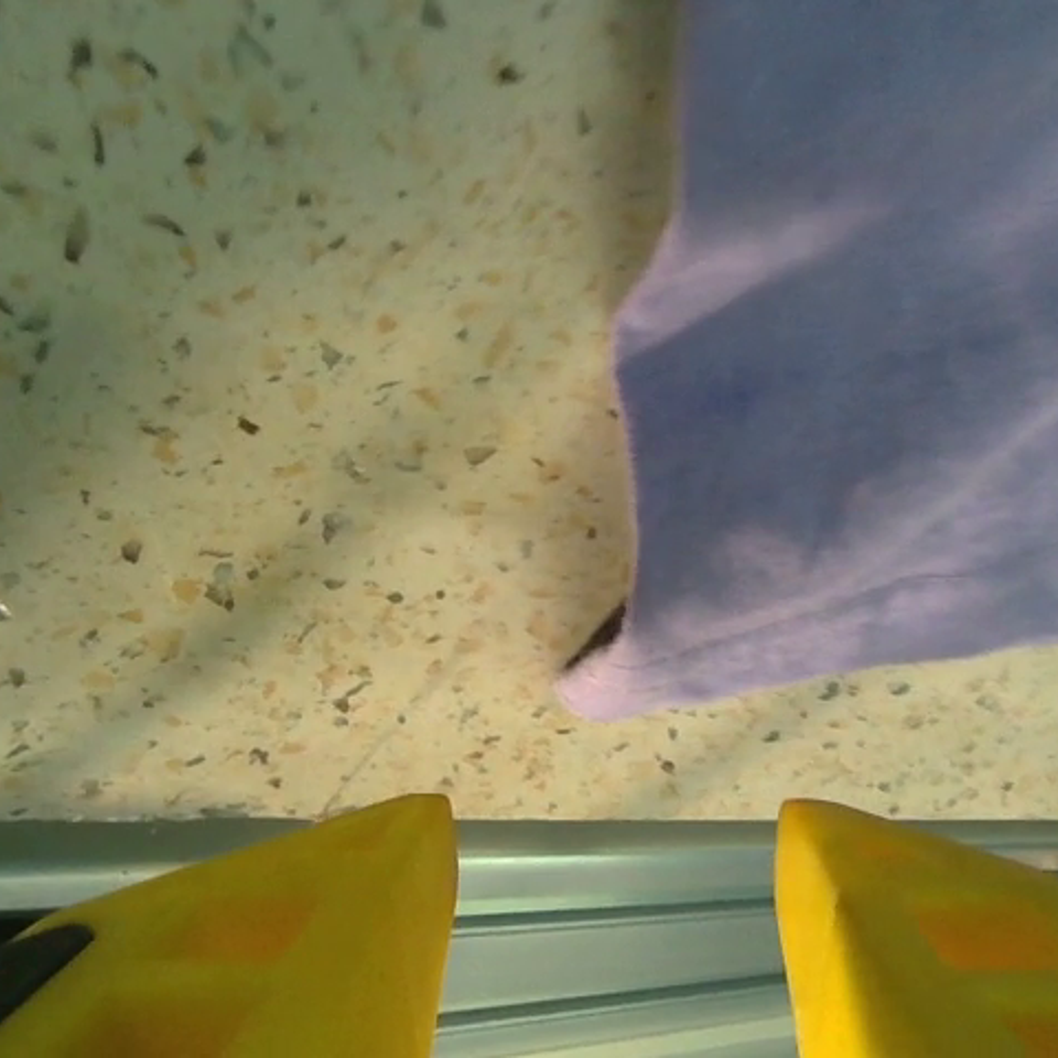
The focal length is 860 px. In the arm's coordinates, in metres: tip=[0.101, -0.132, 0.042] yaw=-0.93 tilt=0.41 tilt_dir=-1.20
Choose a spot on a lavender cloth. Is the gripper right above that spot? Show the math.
Lavender cloth: at (962, 331)
Spot straight below the gripper: (520, 651)
Error right in the image ≈ 0.065 m
Error up in the image ≈ 0.037 m
Image right, in the arm's axes = (cos(yaw), sin(yaw)) = (cos(-0.93), sin(-0.93)) = (0.598, -0.802)
Image up, in the arm's axes = (-sin(yaw), cos(yaw)) = (0.802, 0.598)
Move = error right * image right + error up * image up = 0.065 * (0.598, -0.802) + 0.037 * (0.802, 0.598) = (0.069, -0.030) m
New position = tip + move = (0.101, -0.132) + (0.069, -0.030) = (0.170, -0.162) m
Distance to move = sqrt(0.069^2 + (-0.030)^2) = 0.075 m
Lined up (within 0.02 m)? 0.075 >= 0.02, so no
